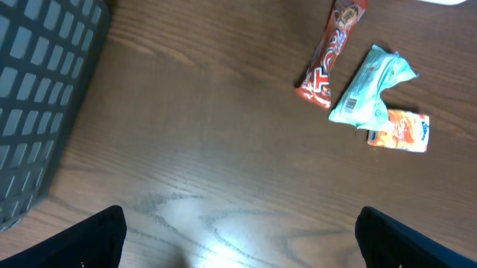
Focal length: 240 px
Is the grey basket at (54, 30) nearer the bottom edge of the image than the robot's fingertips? no
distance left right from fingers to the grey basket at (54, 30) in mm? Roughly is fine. left 185 millimetres
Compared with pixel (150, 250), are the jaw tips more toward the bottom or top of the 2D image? top
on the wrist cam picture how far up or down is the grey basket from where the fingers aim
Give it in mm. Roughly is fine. up 61 millimetres
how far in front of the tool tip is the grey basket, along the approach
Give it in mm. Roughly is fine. 188 millimetres
